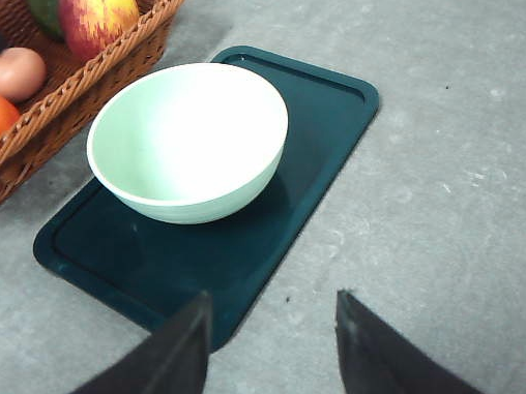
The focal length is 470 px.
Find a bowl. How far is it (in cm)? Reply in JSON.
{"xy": [185, 144], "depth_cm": 36.6}
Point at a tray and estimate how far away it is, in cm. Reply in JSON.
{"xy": [144, 266], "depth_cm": 32.0}
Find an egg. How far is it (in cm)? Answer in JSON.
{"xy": [16, 72], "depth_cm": 39.0}
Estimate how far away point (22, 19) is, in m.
0.47
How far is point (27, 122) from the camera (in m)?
0.33
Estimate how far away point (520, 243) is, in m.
0.31
